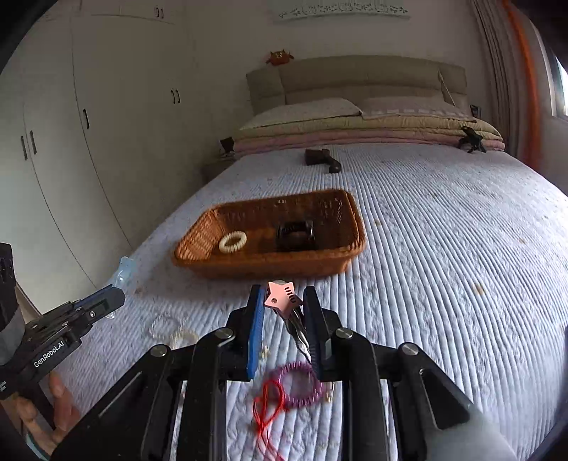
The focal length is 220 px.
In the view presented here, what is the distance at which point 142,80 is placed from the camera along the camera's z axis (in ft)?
3.269

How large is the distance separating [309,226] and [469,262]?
0.274m

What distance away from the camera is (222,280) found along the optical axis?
341mm

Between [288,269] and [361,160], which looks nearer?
[288,269]

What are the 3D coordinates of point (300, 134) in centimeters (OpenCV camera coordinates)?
(9.6, -54.9, 109.2)

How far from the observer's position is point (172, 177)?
1.436 meters

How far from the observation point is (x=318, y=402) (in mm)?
163

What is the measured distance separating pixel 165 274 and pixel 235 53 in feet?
6.685

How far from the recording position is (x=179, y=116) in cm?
142.8

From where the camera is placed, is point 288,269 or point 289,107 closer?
point 288,269

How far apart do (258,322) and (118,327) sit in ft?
1.152

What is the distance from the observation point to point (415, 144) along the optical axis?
90.3cm

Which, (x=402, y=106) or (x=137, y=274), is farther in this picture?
(x=402, y=106)

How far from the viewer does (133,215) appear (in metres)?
1.108

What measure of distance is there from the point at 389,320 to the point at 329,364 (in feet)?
0.640

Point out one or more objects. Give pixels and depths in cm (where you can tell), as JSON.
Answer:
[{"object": "pink star charm", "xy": [282, 298], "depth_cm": 12.3}, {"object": "purple coil", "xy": [302, 386], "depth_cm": 18.2}, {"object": "dark bracelet", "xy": [295, 234]}, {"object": "cream ring", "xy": [233, 242]}]

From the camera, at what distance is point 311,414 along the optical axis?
15.4 centimetres

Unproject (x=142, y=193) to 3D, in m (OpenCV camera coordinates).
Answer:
(-0.902, -0.274, 1.174)
